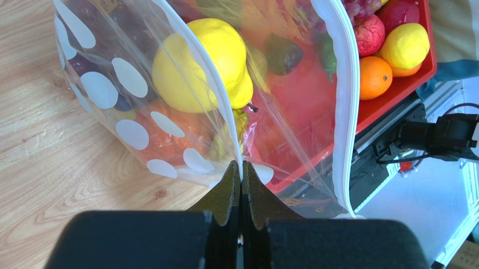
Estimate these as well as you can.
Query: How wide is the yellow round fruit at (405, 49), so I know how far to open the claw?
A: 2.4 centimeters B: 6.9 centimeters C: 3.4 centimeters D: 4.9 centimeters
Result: B
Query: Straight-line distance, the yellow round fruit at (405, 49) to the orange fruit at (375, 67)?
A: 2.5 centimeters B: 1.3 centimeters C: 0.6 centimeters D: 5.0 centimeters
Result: D
